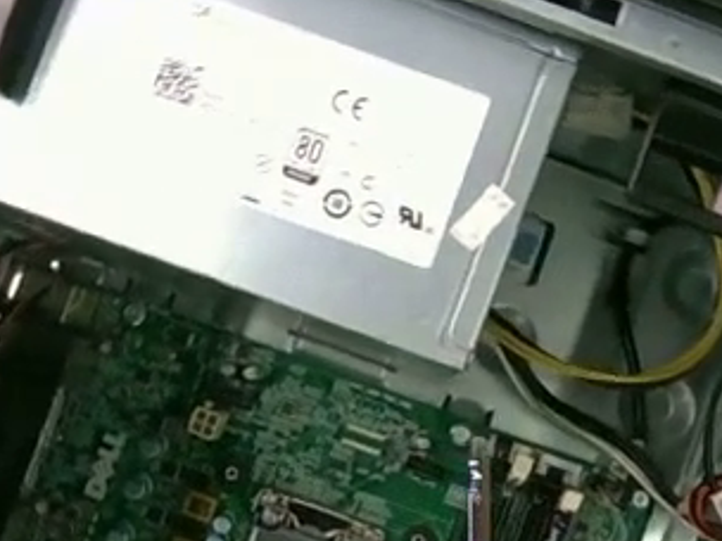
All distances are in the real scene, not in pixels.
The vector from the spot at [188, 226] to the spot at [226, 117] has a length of 1.0 inches.
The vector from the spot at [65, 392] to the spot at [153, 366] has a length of 1.4 inches.
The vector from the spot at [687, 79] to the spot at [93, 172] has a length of 5.4 inches.
